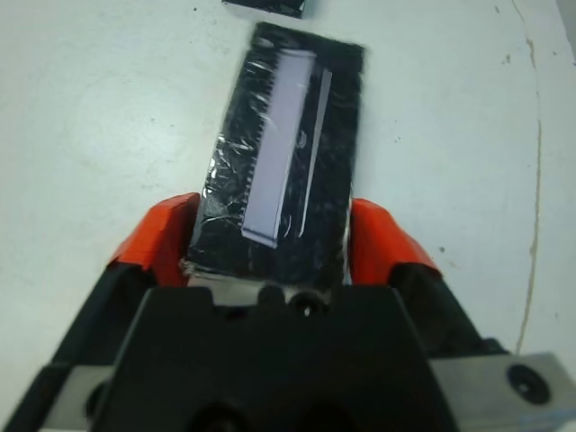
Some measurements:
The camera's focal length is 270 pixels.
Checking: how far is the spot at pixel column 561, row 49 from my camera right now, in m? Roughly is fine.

Around 0.19m.

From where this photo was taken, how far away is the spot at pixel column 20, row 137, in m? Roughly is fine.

Around 0.12m.

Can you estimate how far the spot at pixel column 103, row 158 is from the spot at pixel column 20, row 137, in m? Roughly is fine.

Around 0.04m.

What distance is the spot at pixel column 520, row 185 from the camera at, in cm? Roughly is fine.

Around 14cm.

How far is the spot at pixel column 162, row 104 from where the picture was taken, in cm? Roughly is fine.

Around 13cm.

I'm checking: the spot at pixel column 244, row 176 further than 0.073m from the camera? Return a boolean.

True

